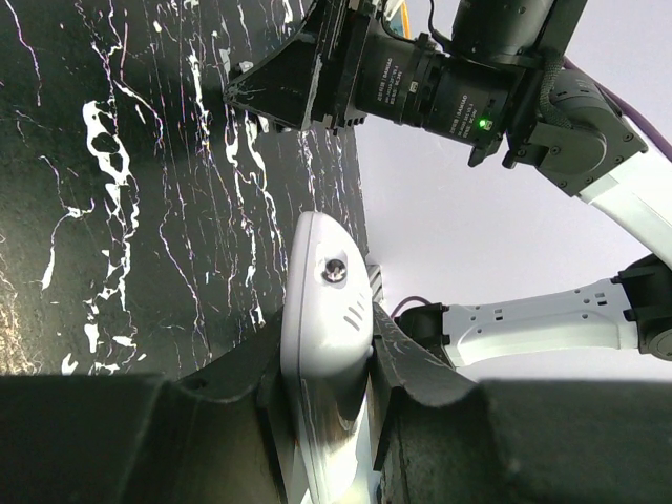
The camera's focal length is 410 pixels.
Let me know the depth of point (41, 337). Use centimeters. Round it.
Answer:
About 18 centimeters from the camera.
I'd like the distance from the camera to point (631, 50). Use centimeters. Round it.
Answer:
65 centimeters or so.
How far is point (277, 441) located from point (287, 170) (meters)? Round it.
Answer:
I'd say 0.38 meters.
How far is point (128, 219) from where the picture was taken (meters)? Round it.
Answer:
Around 0.23 meters.
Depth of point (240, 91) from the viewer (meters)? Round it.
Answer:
Roughly 0.31 meters.
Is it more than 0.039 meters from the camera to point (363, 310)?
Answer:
Yep.
